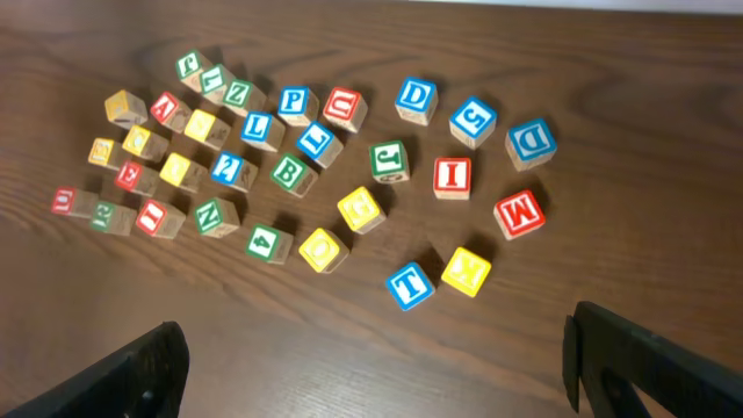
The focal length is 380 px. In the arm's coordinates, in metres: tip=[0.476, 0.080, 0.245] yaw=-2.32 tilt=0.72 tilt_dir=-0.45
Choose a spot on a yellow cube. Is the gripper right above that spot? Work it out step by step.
Yellow cube: at (360, 208)
Going straight down, the gripper lands at: (440, 317)
Gap right in the picture ≈ -0.063 m
Gap up in the picture ≈ 0.094 m
Picture right, in the arm's axes = (cos(yaw), sin(yaw)) = (cos(-2.32), sin(-2.32)) = (-0.681, -0.732)
Picture up, in the arm's axes = (-sin(yaw), cos(yaw)) = (0.732, -0.681)
Move = gap right × picture right + gap up × picture up = -0.063 × (-0.681, -0.732) + 0.094 × (0.732, -0.681) = (0.112, -0.018) m
Target = tip + move = (0.476, 0.080) + (0.112, -0.018) = (0.588, 0.062) m
Distance to move = √(0.112² + (-0.018)²) = 0.113 m
Lined up (within 0.02 m)? 0.113 ≥ 0.02, so no
